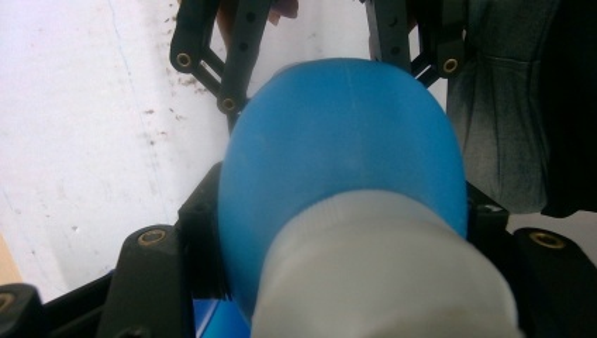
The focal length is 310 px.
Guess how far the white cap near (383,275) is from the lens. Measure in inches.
2.1 in

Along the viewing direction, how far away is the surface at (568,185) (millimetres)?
377 mm

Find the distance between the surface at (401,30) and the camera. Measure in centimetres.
10.5 cm

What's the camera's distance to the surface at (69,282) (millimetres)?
378 mm

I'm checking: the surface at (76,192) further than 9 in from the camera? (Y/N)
Y

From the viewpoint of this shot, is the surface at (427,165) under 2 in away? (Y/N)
N

